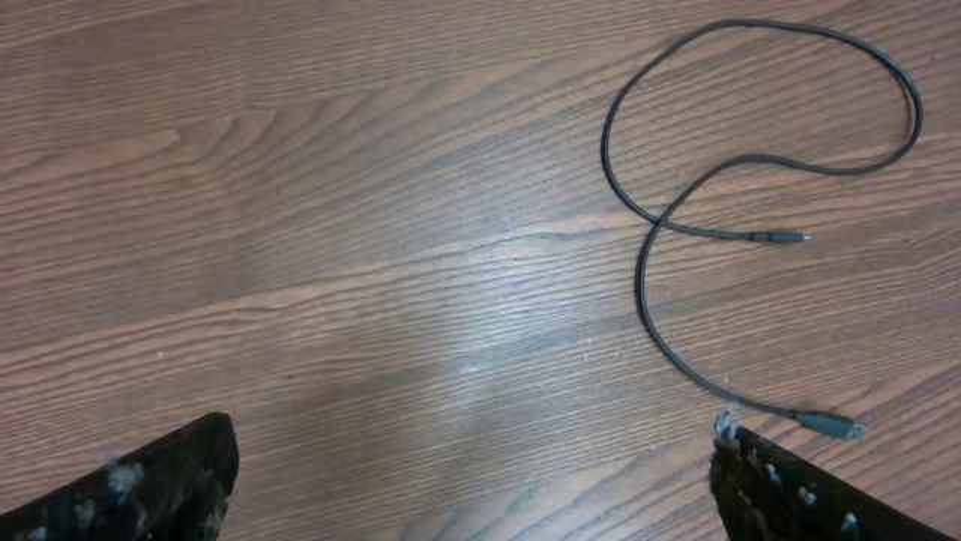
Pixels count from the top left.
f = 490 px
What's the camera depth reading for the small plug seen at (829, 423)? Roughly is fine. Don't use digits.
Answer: Thirty-two centimetres.
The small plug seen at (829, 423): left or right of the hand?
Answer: Right.
